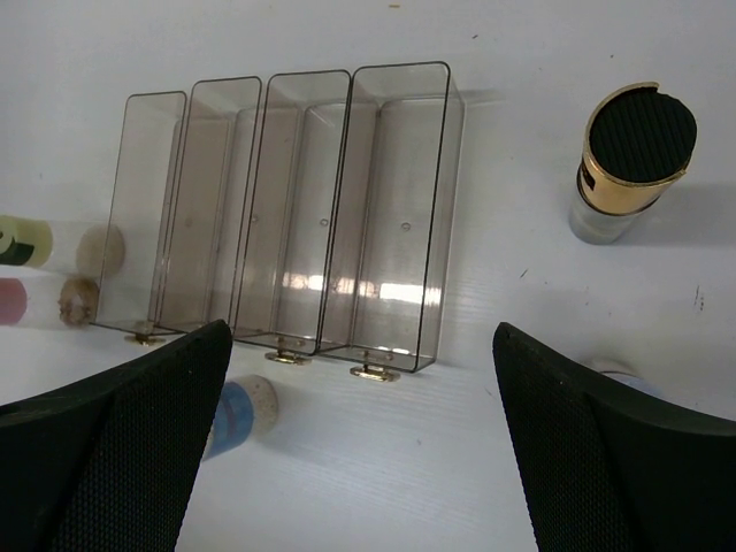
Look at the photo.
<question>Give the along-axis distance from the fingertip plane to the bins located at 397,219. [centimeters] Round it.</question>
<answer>21 centimetres</answer>
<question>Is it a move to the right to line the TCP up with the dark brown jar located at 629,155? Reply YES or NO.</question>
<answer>YES</answer>
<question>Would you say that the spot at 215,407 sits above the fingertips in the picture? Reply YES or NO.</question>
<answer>NO</answer>
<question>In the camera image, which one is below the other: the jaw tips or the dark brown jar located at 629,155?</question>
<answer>The jaw tips</answer>
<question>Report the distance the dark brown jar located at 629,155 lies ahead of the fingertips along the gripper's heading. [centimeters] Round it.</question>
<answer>7 centimetres</answer>
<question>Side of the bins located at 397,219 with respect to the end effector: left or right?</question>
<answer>Right</answer>
